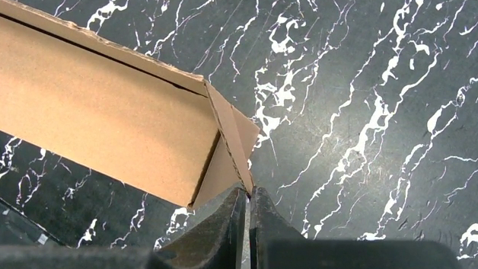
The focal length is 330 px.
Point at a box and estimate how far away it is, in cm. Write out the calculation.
Pixel: (132, 116)
Endpoints: (64, 157), (111, 43)
Size in the image = √((111 − 64)² + (157 − 43)²) = 123 px
Physical size ≈ 6.9 cm
Depth = focal length × physical size ÷ size in the image = 330 × 6.9 ÷ 123 = 18.5 cm
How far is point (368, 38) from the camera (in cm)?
35.2
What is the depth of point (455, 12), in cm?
34.7
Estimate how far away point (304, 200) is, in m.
0.354
